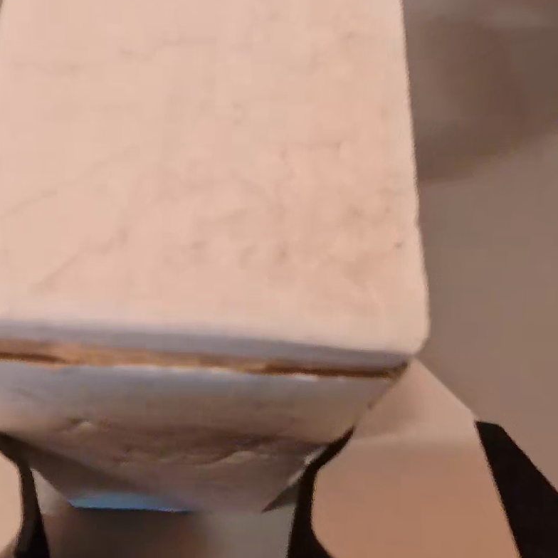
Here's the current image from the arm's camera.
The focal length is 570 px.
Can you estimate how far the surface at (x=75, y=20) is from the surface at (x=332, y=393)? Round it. Approx. 6 centimeters.
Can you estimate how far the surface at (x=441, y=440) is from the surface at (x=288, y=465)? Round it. Approx. 2 centimeters.
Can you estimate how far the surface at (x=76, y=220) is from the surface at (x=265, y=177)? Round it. Approx. 2 centimeters.
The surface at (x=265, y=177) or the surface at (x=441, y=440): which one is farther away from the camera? The surface at (x=441, y=440).
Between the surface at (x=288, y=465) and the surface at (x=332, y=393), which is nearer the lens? The surface at (x=332, y=393).
